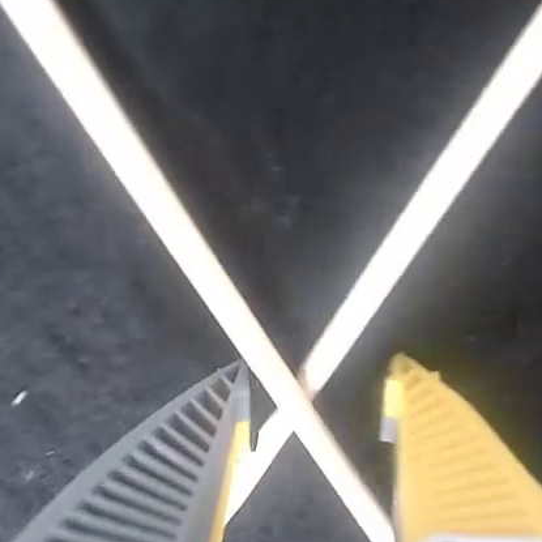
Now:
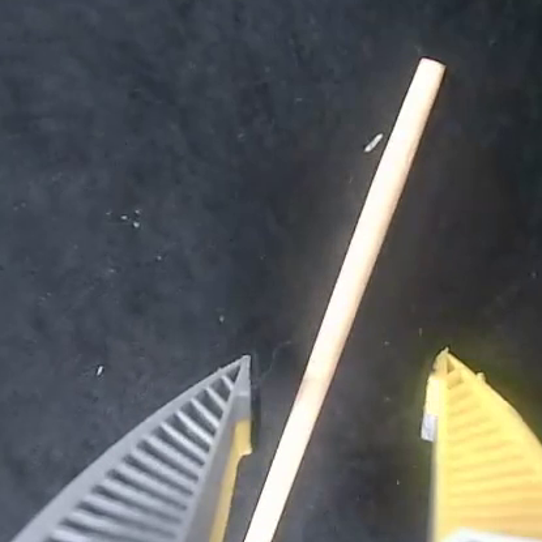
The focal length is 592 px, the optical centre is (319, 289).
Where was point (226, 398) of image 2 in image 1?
on the gripper
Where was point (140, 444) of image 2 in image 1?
on the gripper
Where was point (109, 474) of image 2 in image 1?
on the gripper
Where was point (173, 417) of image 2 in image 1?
on the gripper
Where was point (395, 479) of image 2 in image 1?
out of view
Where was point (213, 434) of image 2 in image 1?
on the gripper
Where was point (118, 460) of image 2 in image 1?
on the gripper
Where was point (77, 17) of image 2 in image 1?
out of view
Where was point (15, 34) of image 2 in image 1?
out of view
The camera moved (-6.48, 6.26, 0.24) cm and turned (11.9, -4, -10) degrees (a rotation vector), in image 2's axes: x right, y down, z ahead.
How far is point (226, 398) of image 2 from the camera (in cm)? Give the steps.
In image 1: it moves with the camera, so can't triangulate
Depth by eye ≈ 11.0 cm
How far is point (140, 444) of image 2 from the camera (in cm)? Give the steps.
In image 1: it moves with the camera, so can't triangulate
Depth by eye ≈ 9.8 cm
